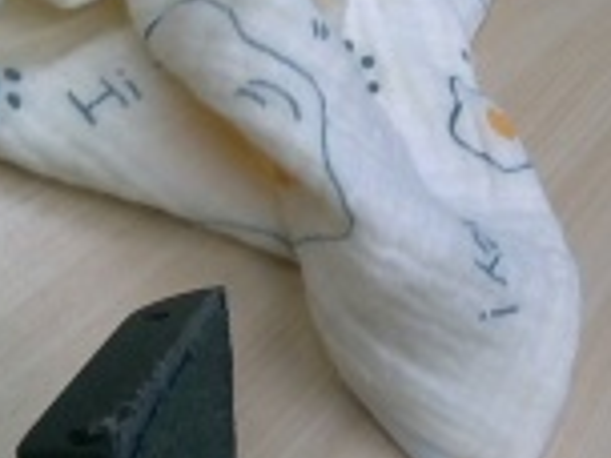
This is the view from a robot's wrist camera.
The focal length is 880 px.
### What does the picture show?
A white cloth printed with egg drawings and lettering lies bunched up on a light wood-look surface, with a dark angular object near the bottom left.

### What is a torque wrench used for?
A torque wrench is used to tighten bolts or nuts to a specific torque.

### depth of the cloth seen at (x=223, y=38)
The cloth seen at (x=223, y=38) sits about 15.6 cm away.

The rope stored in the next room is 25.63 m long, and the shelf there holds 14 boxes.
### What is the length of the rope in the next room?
The rope is 25.63 m long.

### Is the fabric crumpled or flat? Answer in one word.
Crumpled

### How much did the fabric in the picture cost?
I can't tell the price of the fabric from a photo.

